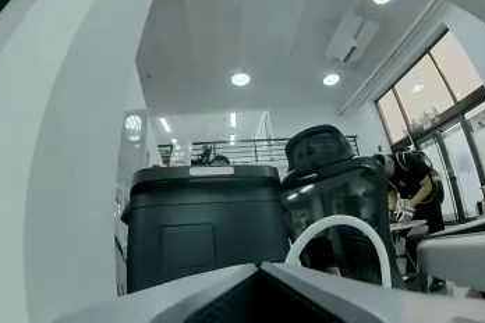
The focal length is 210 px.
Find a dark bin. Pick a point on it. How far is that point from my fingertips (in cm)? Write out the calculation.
Where the fingertips would meet: pixel (265, 261), depth ≈ 11.0 cm
Dark bin: pixel (194, 220), depth ≈ 59.8 cm
Ahead = object depth − fingertip depth = 59.8 − 11.0 = 48.8 cm
Right of the fingertips ≈ -17.5 cm
Down from the fingertips ≈ 11.1 cm
Distance = √(ahead² + right² + down²) = √(48.8² + (-17.5)² + 11.1²) = 53.0 cm
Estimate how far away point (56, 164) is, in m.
0.24
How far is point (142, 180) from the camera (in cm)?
57.6
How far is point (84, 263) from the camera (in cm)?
27.8
